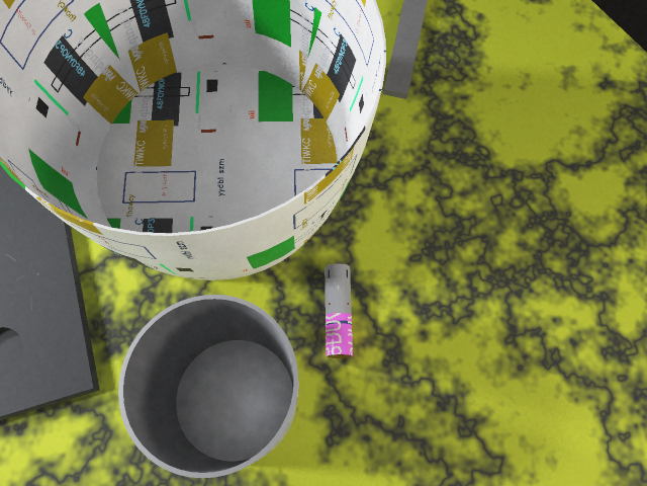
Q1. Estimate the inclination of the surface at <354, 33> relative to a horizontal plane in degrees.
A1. 86

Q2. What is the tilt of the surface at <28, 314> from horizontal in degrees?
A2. 0

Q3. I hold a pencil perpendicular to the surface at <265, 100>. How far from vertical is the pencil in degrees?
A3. 0

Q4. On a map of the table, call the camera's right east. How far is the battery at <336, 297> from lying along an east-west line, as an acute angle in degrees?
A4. 89

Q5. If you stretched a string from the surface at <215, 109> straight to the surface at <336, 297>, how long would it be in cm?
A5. 14.4

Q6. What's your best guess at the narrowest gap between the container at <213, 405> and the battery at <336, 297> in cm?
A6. 2.0

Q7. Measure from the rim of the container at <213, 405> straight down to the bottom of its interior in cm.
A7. 8.6

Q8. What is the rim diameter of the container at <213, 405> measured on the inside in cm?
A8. 6.4

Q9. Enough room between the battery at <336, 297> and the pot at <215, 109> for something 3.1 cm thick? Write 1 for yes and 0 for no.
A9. 0

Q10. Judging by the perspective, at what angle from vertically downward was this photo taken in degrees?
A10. 20

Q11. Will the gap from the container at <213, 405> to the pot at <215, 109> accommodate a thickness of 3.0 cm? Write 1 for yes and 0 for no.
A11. 0

